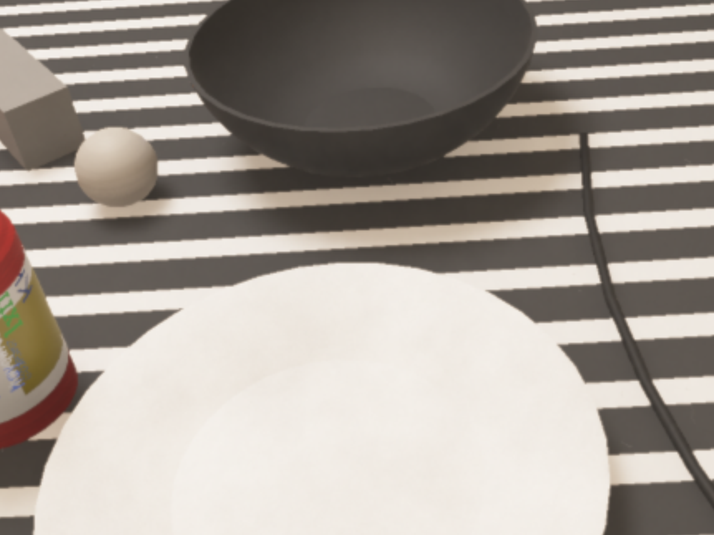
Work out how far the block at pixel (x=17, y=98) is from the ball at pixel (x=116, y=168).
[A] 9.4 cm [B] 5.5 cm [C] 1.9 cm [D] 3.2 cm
A
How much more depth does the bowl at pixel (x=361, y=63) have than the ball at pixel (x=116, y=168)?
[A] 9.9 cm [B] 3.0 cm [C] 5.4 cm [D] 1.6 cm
A
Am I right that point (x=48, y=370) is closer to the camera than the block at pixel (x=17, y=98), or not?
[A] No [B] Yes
B
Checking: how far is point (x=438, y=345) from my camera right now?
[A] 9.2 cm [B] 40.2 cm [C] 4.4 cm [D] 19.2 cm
B
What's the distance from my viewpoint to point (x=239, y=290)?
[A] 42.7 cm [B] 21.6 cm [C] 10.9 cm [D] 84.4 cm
A
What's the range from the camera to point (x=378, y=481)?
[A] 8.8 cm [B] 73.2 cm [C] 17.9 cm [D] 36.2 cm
D
